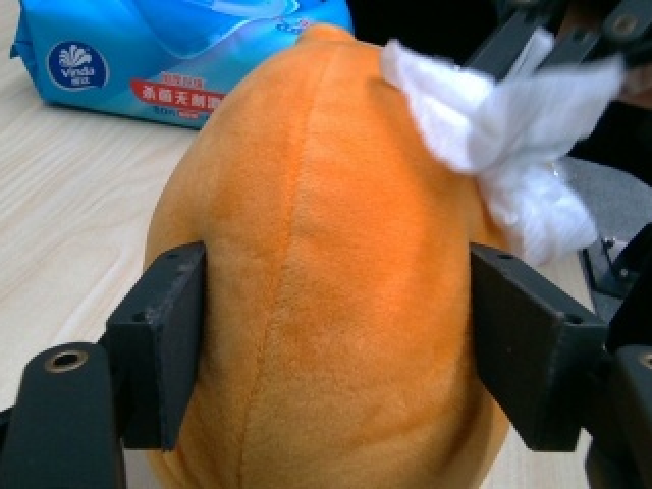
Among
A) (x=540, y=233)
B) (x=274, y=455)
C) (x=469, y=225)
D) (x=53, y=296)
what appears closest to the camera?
(x=274, y=455)

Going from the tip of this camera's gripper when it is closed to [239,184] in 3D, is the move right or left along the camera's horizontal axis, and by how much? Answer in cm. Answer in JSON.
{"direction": "left", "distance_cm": 1.8}

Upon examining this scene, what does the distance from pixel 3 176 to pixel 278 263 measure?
21.7 centimetres

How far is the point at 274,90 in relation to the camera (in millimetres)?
93

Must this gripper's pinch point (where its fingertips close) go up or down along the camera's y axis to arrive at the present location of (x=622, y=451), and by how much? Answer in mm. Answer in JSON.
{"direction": "down", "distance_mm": 21}

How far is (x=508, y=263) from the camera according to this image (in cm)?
8.9

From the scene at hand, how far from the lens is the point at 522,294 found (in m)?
0.079

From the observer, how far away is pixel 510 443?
172 mm

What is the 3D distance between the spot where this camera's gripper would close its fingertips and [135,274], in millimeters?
117

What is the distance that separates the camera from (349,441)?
7.5 centimetres

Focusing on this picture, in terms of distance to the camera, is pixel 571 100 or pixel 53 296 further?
pixel 53 296

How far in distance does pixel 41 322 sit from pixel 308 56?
0.148 m

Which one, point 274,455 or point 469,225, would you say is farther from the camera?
point 469,225

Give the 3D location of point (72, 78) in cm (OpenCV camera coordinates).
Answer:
(-15.0, -9.8, 25.0)

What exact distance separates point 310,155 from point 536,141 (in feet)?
0.181

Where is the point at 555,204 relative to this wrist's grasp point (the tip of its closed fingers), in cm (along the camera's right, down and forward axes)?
(6.1, -1.8, 1.1)

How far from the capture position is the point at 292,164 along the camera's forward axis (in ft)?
0.315

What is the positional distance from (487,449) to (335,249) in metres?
0.057

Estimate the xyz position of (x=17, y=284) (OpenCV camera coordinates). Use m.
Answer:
(-0.131, 0.017, 0.177)

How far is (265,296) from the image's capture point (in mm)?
78

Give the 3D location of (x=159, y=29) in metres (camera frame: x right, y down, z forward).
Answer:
(-0.092, -0.119, 0.238)

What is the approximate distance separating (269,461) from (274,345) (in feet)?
0.065

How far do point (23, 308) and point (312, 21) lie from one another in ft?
0.721

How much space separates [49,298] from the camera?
0.176 m

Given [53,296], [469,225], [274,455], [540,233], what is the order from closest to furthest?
[274,455]
[469,225]
[540,233]
[53,296]

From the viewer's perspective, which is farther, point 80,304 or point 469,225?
point 80,304

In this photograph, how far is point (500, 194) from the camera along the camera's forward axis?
0.332 ft
